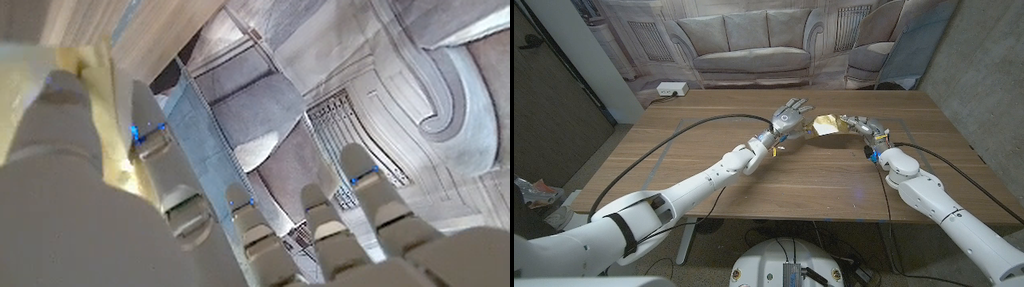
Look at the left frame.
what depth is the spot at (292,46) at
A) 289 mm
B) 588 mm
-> B
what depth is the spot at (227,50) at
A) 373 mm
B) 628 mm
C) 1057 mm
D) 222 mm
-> B
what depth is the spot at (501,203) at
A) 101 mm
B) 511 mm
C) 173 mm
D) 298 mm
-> B
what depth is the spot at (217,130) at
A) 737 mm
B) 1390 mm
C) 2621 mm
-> A
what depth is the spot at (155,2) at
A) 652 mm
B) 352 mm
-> B
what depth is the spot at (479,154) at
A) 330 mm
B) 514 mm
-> B
